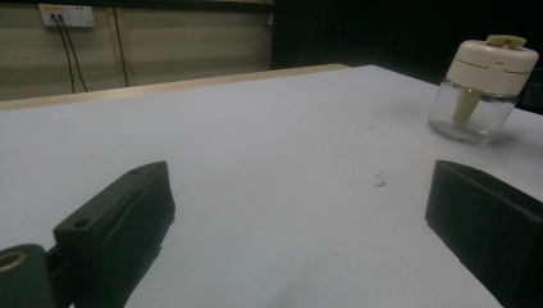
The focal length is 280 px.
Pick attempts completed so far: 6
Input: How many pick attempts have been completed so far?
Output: 6 pick attempts have been completed so far.
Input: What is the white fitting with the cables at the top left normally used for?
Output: Supplying electrical power
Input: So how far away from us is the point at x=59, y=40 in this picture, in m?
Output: 1.139 m
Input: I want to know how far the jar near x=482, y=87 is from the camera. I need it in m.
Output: 0.325 m
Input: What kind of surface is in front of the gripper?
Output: It is a flat, white tabletop.
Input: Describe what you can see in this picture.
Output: Two dark gripper fingers reach in from the left and right over a white surface. A clear container with a cream lid stands toward the right, near the back. Behind the surface there is a pale panel with a socket and cables at the left, and a dark area to the right.
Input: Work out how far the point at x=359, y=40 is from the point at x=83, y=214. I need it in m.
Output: 1.134 m
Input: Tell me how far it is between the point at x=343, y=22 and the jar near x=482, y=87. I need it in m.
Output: 0.899 m
